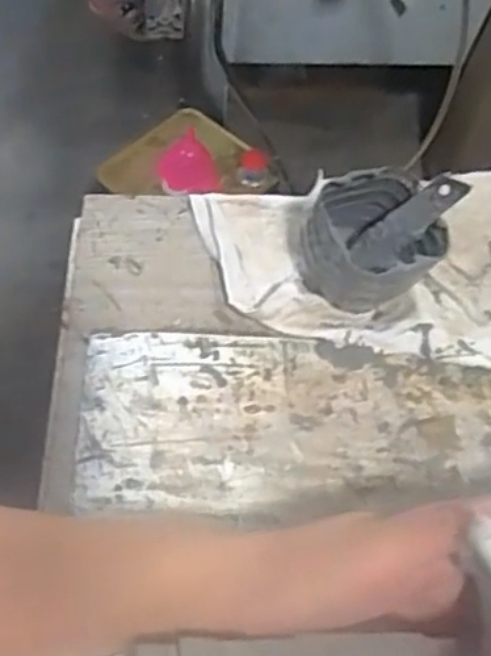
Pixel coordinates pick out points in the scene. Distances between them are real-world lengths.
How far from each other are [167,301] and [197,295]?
0.063 feet

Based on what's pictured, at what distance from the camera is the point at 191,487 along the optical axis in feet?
1.332

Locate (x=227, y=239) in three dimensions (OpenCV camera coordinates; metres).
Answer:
(-0.013, -0.057, 0.491)

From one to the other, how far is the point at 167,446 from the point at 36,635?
0.132 m

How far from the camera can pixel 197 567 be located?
323 millimetres

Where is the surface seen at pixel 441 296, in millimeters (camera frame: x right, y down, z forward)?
(112, -21, 477)

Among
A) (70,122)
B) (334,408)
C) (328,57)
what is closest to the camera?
(334,408)

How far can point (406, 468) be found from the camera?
0.424m

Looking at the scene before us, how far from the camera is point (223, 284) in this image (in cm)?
47.1

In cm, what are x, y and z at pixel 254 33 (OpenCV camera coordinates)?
(1.5, -55.1, 140.9)

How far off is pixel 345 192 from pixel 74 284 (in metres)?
0.173

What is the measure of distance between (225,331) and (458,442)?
136mm

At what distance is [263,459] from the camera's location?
41.8cm

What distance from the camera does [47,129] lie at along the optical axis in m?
1.948

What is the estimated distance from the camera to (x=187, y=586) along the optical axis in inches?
12.60

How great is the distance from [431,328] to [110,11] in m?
1.915

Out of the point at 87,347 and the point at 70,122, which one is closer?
the point at 87,347

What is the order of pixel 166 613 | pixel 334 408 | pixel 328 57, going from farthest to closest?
pixel 328 57, pixel 334 408, pixel 166 613

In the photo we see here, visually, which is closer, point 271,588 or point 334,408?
point 271,588

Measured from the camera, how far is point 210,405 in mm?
431

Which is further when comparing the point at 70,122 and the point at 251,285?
the point at 70,122

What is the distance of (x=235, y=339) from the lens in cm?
45.5

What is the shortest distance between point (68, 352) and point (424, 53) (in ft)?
3.956
